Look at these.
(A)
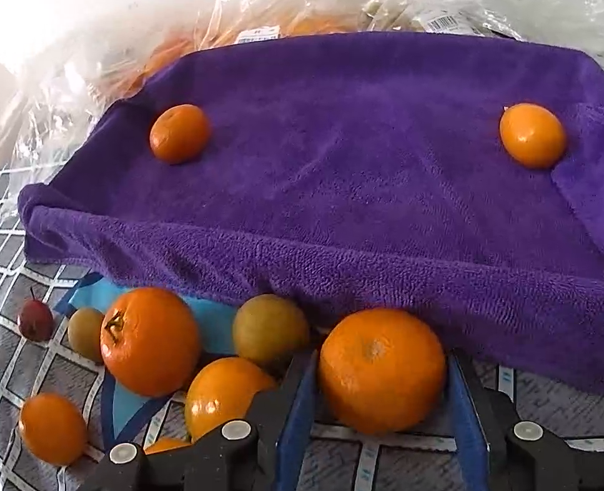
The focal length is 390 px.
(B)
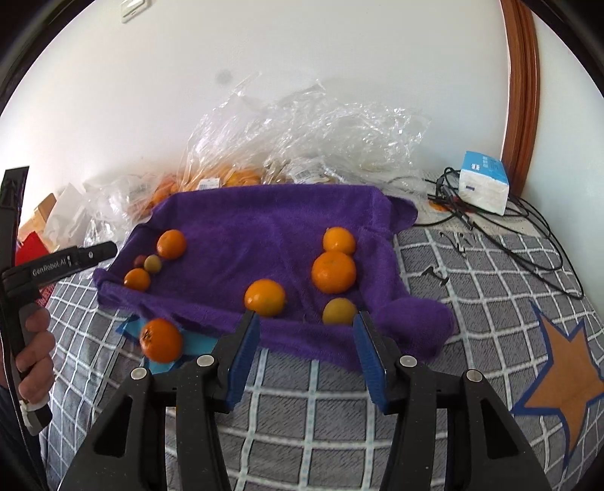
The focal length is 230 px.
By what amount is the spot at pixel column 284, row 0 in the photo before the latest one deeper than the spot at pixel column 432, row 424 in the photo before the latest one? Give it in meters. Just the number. 0.220
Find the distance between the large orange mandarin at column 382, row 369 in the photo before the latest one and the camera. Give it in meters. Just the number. 0.096
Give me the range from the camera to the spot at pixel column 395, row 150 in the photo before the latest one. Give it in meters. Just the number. 0.195
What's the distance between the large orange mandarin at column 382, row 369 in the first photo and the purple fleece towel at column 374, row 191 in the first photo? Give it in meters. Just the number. 0.101
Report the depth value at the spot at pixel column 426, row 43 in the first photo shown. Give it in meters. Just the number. 0.233
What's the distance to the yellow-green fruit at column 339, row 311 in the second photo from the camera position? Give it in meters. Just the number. 0.174
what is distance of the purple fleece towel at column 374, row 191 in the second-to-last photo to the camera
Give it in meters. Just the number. 0.178
